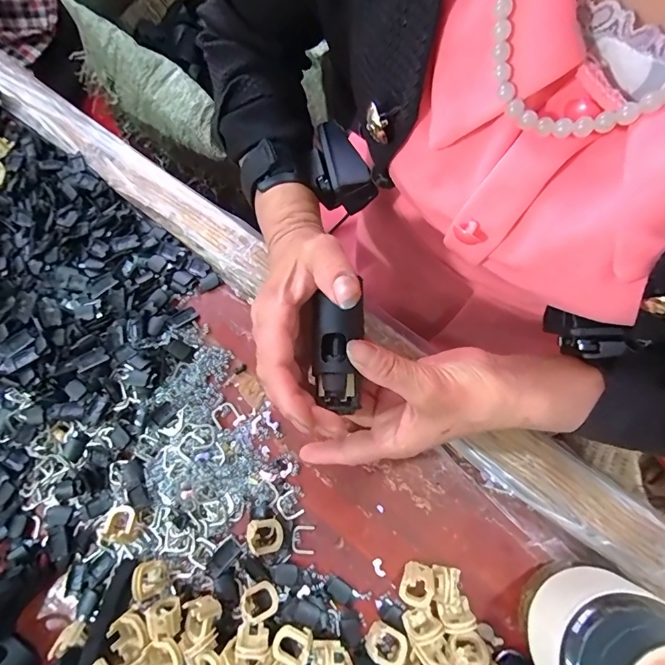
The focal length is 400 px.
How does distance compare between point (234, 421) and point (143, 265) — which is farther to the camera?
point (143, 265)

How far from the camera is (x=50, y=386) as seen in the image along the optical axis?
1.052ft

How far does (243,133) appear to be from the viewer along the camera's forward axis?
0.284 m

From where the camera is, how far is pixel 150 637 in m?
0.267

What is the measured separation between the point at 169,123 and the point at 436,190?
12.75 inches

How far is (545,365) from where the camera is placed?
24.7 centimetres

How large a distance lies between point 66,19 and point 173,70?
13.21 inches

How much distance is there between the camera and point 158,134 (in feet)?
1.415

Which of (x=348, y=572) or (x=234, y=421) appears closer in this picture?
(x=348, y=572)

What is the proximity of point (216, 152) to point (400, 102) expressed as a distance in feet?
0.901

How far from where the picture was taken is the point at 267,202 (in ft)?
0.910

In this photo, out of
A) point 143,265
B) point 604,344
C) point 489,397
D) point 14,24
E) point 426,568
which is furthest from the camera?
point 14,24

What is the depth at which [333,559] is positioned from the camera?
11.46 inches

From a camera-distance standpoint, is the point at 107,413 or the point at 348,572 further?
the point at 107,413

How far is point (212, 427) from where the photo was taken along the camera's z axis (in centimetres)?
31.7

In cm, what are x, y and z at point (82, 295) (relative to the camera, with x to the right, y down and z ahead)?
(-20.9, -3.1, 33.8)

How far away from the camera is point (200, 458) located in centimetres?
30.5

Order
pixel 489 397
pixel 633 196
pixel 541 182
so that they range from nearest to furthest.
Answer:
pixel 633 196
pixel 541 182
pixel 489 397

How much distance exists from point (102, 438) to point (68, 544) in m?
0.078

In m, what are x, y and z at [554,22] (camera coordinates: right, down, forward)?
(0.080, -0.111, 0.145)

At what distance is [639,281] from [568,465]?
6.47 inches

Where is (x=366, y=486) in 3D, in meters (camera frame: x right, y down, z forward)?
(0.025, 0.115, 0.301)

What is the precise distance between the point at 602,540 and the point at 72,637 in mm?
362
